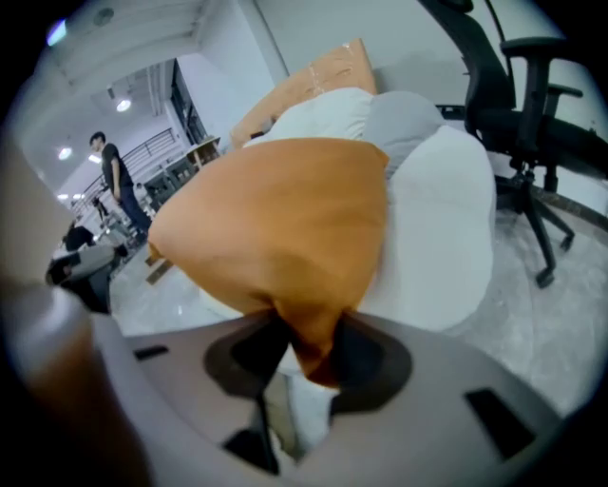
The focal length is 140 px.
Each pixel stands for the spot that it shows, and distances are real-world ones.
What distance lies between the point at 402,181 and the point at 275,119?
148.1cm

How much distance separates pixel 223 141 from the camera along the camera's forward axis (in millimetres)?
2088

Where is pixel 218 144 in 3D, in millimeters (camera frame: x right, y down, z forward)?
(-1760, -1889, 2252)

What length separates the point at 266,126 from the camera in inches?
43.84

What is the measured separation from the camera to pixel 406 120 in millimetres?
248

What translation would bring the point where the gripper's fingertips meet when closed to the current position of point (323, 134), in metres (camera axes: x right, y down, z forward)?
(0.062, -0.418, 0.324)

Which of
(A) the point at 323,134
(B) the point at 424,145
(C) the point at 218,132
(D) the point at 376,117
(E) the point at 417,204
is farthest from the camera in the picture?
(C) the point at 218,132

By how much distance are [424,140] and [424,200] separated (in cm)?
18.6

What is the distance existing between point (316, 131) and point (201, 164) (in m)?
2.32

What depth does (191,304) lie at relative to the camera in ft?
2.10

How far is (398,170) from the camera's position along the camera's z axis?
281 mm

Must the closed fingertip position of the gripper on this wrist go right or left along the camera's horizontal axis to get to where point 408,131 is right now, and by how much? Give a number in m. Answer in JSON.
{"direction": "right", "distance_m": 0.246}

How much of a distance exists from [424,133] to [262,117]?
1.62m

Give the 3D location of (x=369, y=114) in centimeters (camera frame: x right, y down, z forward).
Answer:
(19.0, -38.6, 33.8)

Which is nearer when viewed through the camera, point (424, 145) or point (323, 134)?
point (424, 145)

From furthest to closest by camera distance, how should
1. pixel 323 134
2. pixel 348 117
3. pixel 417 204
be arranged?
1. pixel 323 134
2. pixel 348 117
3. pixel 417 204

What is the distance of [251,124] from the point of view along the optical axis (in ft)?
4.42

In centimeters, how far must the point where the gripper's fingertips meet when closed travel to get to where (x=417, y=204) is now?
23.3

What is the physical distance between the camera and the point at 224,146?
217.2 cm

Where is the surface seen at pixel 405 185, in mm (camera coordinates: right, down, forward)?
(191, -107, 238)

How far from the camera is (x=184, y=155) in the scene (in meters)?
1.58

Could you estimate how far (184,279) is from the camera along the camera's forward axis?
0.89m

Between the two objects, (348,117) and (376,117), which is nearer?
(376,117)

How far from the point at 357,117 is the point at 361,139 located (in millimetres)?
78

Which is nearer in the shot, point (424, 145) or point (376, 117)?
point (424, 145)

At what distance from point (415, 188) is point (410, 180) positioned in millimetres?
30
